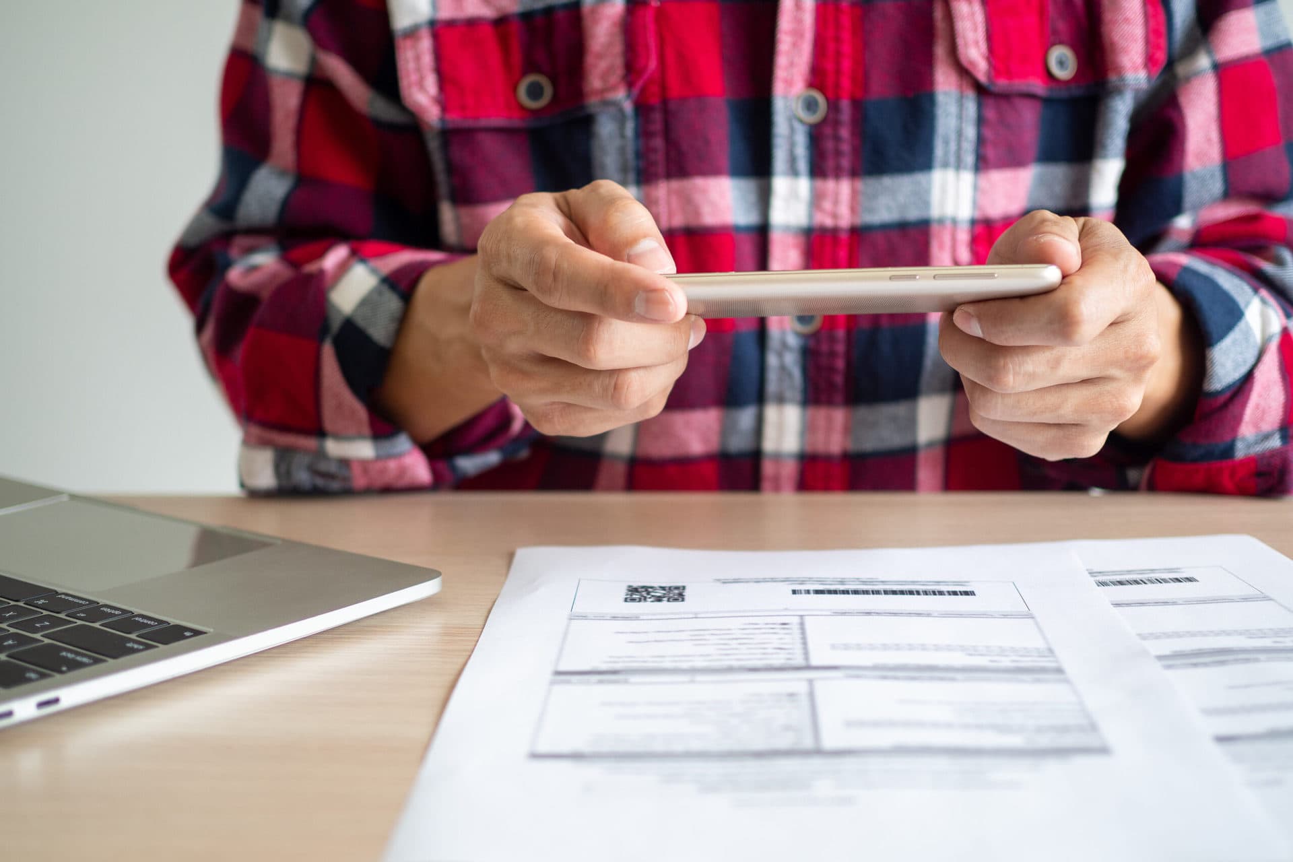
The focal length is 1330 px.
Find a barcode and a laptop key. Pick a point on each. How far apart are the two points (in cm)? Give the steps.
Barcode: at (882, 592), depth ≈ 48.8 cm
Laptop key: at (100, 641), depth ≈ 43.0 cm
Difference across the image ≈ 26.3 cm
Depth difference = 48.8 - 43.0 = 5.8 cm
Distance = √(difference across the image² + depth difference²) = √(26.3² + 5.8²) = 26.9 cm
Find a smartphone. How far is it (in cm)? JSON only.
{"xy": [863, 291], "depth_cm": 45.3}
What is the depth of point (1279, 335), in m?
0.665
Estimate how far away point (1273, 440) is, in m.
0.655
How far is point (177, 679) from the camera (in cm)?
43.5
